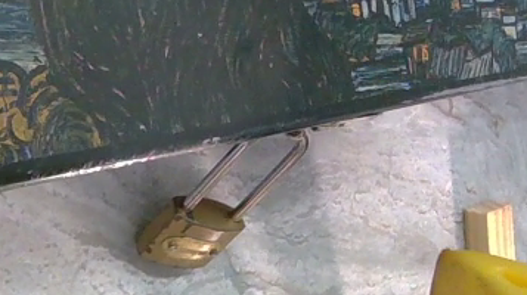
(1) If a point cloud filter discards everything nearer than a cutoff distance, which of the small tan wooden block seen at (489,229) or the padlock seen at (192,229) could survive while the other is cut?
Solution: the small tan wooden block
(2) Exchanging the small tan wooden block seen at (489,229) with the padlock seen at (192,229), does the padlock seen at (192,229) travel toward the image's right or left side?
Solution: right
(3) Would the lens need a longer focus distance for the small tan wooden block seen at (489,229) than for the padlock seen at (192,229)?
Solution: yes
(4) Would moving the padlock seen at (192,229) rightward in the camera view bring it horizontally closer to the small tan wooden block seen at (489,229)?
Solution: yes
